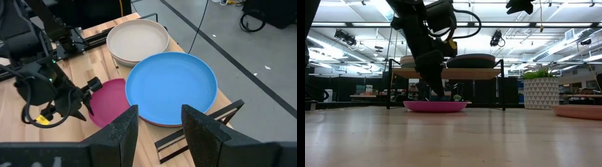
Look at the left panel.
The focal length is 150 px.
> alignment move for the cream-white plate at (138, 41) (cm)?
Left by 4.0 cm, up by 1.1 cm.
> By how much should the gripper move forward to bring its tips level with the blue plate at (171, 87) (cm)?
About 23.7 cm.
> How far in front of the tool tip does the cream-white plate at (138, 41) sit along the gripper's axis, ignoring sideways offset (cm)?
About 42.7 cm.
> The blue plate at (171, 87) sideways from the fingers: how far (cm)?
Right by 4.8 cm.
